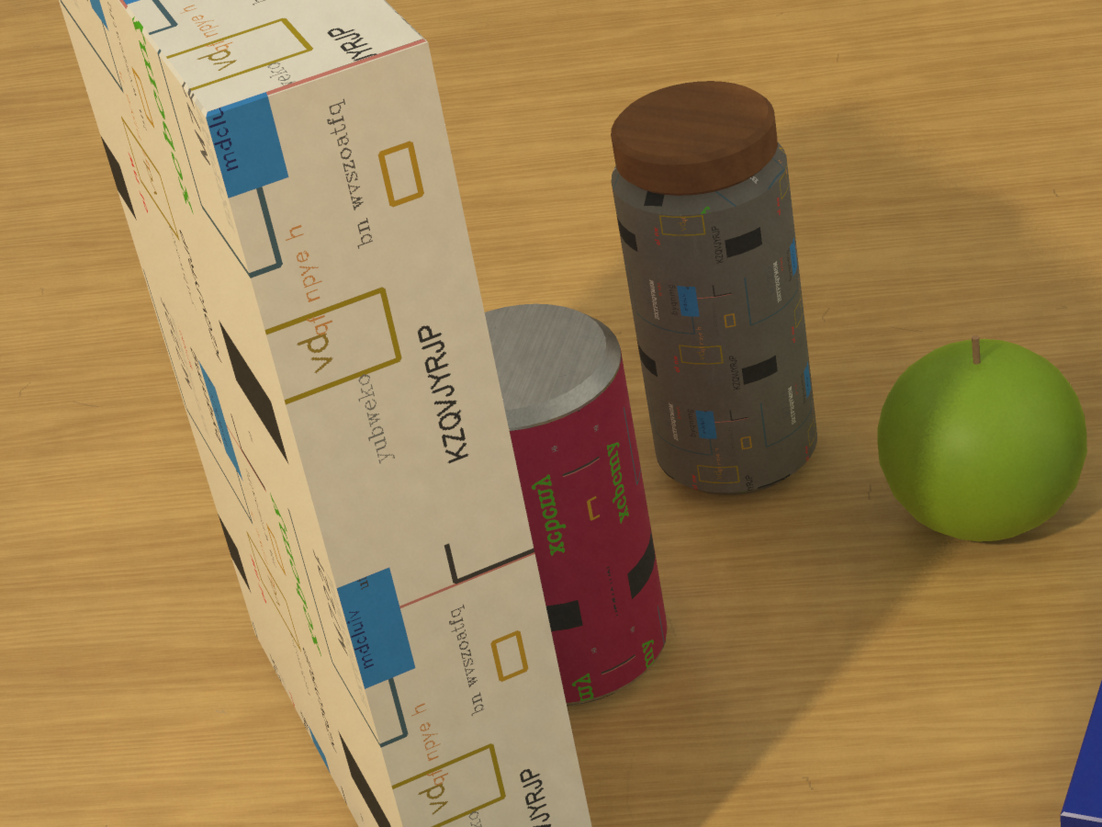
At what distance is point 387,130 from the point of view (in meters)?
0.506

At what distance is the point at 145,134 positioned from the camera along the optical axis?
0.588 m

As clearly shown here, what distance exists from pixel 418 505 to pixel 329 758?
0.188 m

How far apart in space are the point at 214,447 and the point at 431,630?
0.151 metres

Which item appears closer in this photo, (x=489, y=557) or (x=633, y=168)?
(x=489, y=557)

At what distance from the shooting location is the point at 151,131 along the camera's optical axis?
22.70 inches

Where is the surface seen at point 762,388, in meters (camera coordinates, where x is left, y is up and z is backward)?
(-0.075, 0.009, -0.792)

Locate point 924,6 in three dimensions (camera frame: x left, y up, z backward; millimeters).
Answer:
(-186, 202, -1118)

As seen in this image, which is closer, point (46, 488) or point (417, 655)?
point (417, 655)

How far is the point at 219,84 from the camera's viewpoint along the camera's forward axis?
1.631 ft

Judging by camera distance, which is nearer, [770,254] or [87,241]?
[770,254]

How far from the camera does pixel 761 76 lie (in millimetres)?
1085

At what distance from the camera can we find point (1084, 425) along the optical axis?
0.760 m

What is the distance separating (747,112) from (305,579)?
245mm

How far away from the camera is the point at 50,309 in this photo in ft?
3.322

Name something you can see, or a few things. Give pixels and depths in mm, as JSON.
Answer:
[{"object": "jar", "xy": [714, 286], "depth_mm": 764}]

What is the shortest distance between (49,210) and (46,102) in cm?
12.2

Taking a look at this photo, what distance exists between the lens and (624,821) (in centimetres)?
70.0
